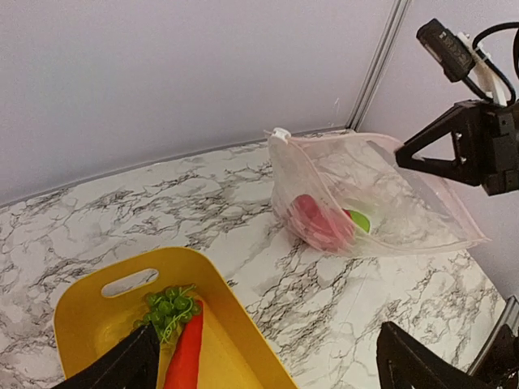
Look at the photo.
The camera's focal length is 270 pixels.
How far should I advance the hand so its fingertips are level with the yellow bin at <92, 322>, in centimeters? 13.8 cm
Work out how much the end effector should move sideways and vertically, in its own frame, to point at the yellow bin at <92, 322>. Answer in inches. 9.3 in to the left / 7.4 in down
